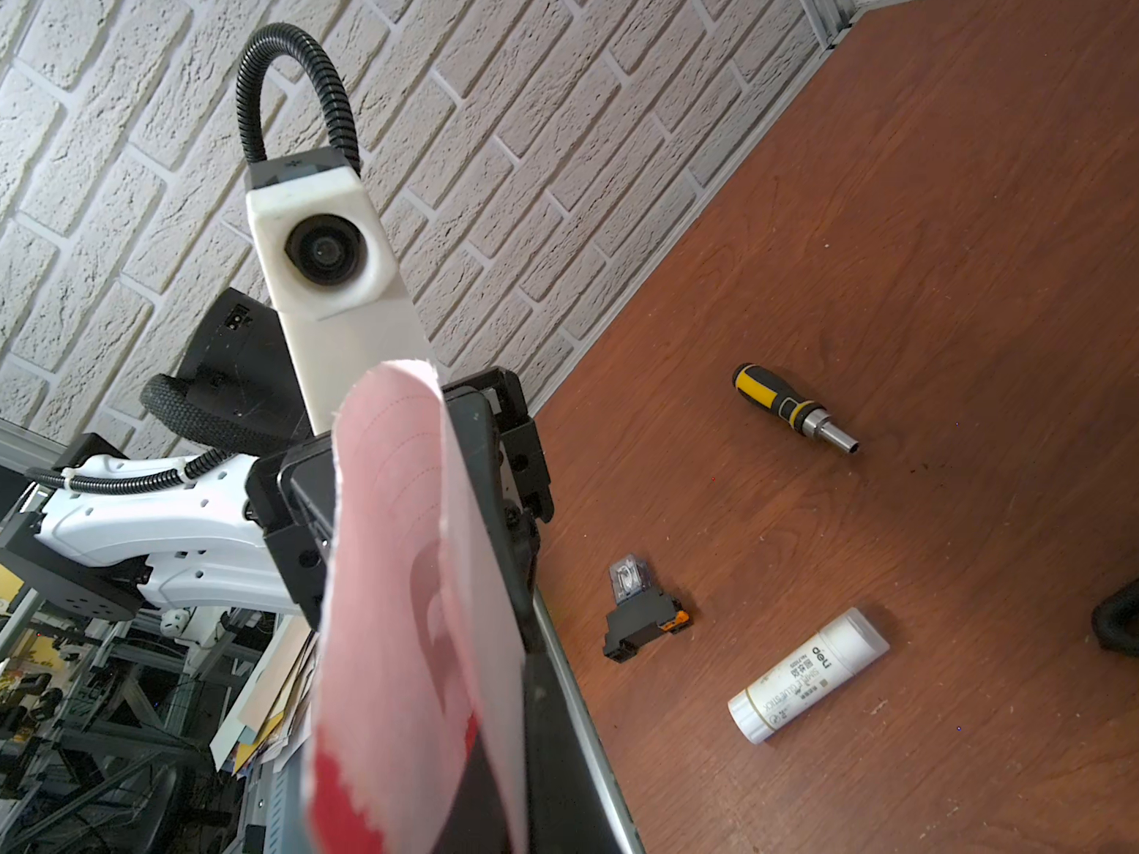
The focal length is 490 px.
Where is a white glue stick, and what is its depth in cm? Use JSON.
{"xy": [846, 645], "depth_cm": 28.4}
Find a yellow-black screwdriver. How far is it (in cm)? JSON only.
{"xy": [758, 383], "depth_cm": 41.2}
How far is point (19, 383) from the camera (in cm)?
56.3
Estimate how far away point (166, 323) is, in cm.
57.7
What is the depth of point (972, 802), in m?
0.238
